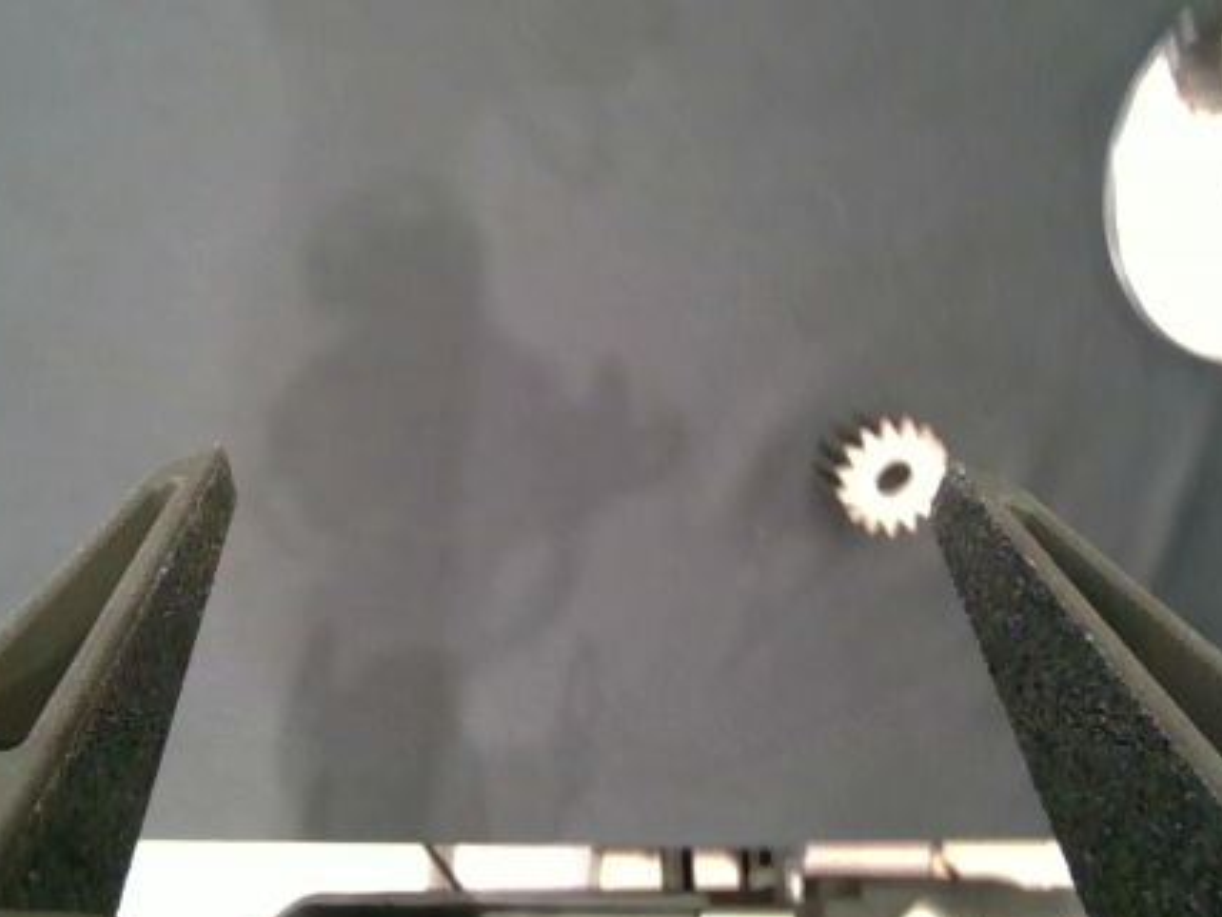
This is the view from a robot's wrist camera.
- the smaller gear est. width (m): 0.04
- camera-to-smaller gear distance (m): 0.35
